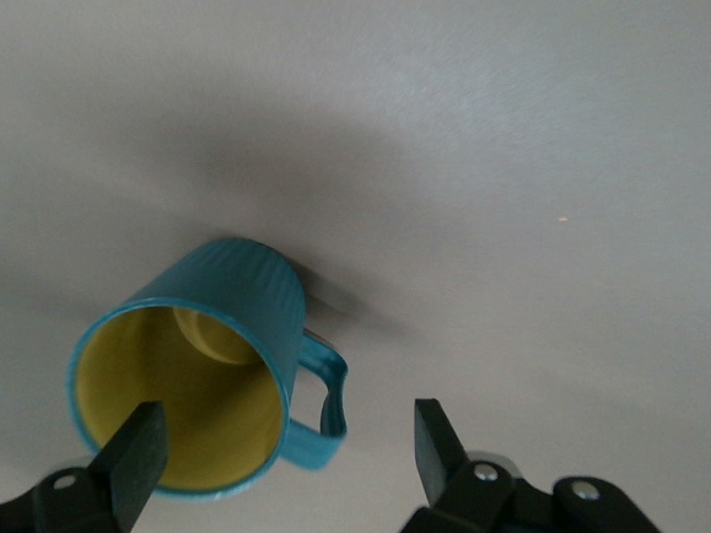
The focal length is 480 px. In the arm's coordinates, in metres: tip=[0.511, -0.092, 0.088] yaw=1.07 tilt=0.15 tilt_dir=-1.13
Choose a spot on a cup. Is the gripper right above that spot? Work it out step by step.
Cup: pixel (210, 342)
Where the gripper would land: (291, 408)
Gap right in the image: about -0.056 m
Gap up in the image: about -0.017 m (as if seen from straight overhead; perspective puts the point's pixel above the landing spot)
Image right, in the arm's axes = (cos(yaw), sin(yaw)) = (cos(1.07), sin(1.07)) = (0.480, 0.877)
Image up, in the arm's axes = (-sin(yaw), cos(yaw)) = (-0.877, 0.480)
Move = gap right * image right + gap up * image up = -0.056 * (0.480, 0.877) + (-0.017) * (-0.877, 0.480) = (-0.012, -0.057) m
New position = tip + move = (0.511, -0.092) + (-0.012, -0.057) = (0.499, -0.149) m
Distance to move = sqrt((-0.012)^2 + (-0.057)^2) = 0.058 m
Lined up (within 0.02 m)? 0.058 >= 0.02, so no
